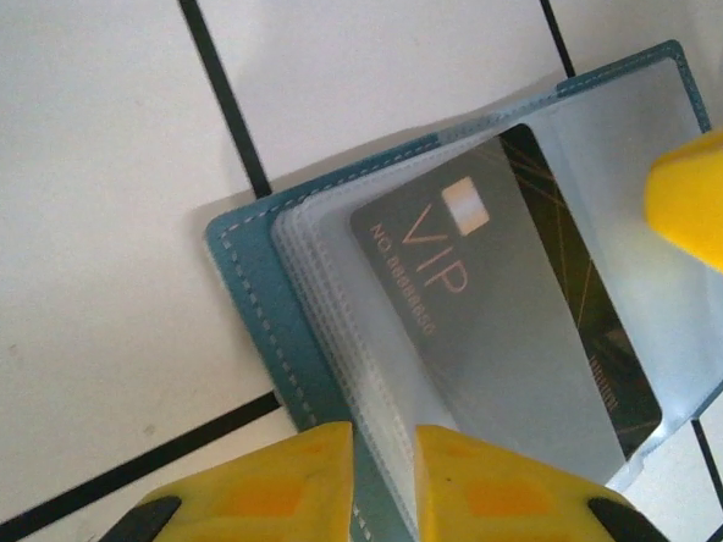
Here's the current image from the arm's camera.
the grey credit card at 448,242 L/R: right
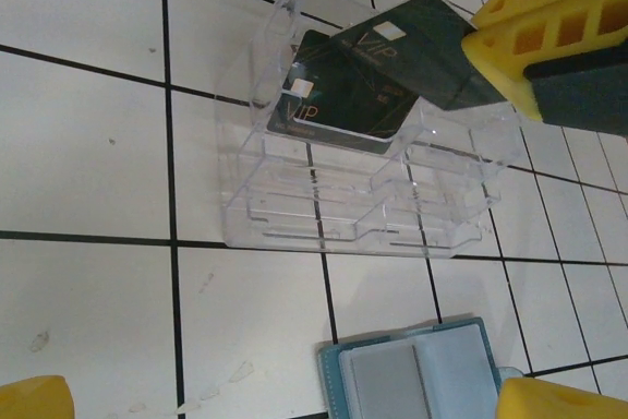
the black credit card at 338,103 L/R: right
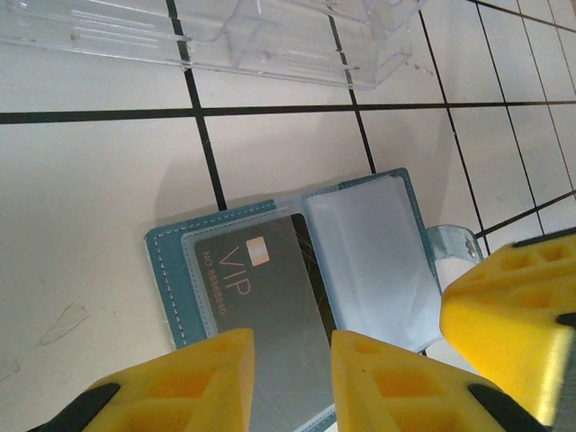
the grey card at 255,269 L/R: left
